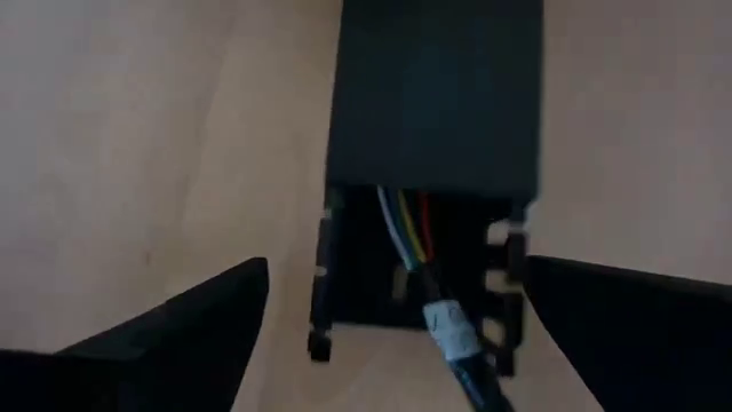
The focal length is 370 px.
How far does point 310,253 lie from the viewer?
0.433 ft

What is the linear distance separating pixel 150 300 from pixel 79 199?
0.156ft

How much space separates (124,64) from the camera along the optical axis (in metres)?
0.143

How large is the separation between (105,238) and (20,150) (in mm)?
50

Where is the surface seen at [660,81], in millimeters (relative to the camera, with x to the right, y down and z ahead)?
(108, -47, 136)

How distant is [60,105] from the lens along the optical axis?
14.2 cm

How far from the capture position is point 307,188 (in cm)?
13.5

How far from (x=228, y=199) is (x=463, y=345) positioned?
0.315ft

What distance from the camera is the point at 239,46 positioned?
14.3 centimetres

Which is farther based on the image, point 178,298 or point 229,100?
point 229,100

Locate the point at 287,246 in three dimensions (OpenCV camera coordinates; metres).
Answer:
(-0.029, 0.013, 0.133)

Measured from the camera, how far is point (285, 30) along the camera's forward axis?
5.62 inches

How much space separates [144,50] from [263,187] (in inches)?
2.90

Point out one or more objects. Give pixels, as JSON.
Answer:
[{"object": "cables", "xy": [412, 234]}]

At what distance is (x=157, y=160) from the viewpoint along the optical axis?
138mm

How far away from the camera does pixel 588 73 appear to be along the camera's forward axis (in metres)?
0.137

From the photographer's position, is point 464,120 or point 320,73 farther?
point 320,73
